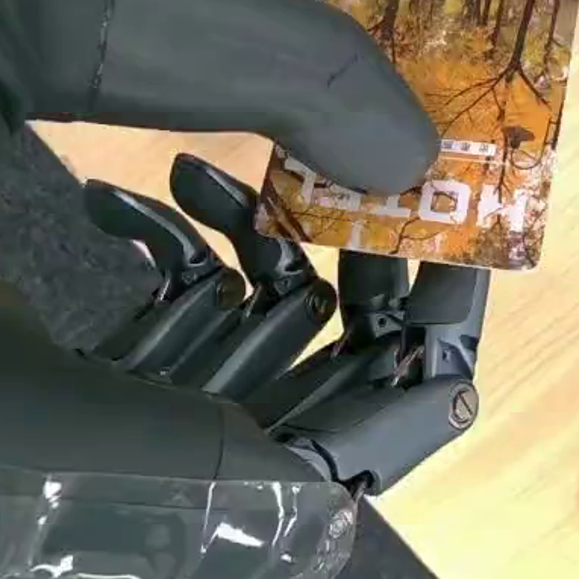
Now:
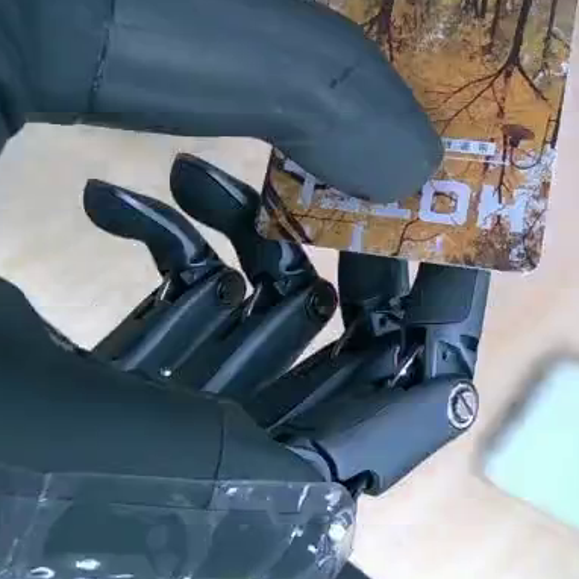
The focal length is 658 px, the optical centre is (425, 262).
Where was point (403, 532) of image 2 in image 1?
[500, 560]
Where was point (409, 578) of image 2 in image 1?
out of view
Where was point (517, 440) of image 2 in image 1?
out of view
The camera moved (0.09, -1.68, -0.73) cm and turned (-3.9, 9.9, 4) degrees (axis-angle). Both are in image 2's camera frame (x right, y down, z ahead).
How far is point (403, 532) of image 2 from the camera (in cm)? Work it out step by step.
Same point in image 1: (500, 560)
Lens distortion: small
Without the rotation = (500, 560) rotated by (3.9, -9.9, -4) degrees = (404, 504)
Disparity in y = 504 − 532 = -28 px
Pixels from centre = 504 − 262 = 242 px
Depth = (focal length × move down − pixels from centre × move ahead) / disparity = (658 × (-1.68) − 242 × (-0.73)) / (-28) = (-1105.44 − (-176.66)) / (-28) = -928.78 / (-28) = 33.2 cm
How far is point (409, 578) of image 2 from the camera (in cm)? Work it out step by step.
Same point in image 1: out of view, so can't triangulate
Depth by eye ≈ 34.2 cm
